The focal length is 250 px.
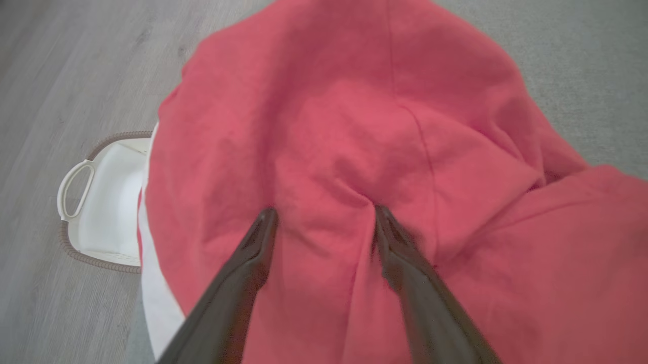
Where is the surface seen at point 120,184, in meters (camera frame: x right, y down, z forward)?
(-0.410, -0.019, 0.487)

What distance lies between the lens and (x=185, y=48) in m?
0.737

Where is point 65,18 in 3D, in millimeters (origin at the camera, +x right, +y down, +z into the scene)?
(-984, -668, 863)

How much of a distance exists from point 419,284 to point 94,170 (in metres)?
0.612

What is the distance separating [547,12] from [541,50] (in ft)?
0.144

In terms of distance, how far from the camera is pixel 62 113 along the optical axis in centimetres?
71.6

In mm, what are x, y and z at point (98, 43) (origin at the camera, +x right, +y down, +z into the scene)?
(-764, -510, 792)

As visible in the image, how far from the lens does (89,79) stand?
2.444 ft

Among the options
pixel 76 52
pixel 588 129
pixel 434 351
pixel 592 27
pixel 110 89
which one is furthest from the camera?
pixel 76 52

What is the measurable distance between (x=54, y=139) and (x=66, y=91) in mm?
177

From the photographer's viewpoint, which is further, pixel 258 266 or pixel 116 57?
pixel 116 57

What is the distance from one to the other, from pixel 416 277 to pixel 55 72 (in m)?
1.247

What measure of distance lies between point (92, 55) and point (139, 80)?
25.8cm

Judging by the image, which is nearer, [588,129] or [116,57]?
[588,129]

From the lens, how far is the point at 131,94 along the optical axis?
705 mm

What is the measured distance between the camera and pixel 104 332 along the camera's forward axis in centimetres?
51.0

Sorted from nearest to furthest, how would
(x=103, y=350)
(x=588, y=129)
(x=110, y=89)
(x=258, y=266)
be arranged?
(x=258, y=266) < (x=588, y=129) < (x=103, y=350) < (x=110, y=89)

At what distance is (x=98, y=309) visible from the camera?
20.68 inches

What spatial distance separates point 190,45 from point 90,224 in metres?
0.587

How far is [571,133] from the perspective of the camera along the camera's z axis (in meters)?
0.140

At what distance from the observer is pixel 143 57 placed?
744 millimetres

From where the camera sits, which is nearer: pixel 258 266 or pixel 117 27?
pixel 258 266

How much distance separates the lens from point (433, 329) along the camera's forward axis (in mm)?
60
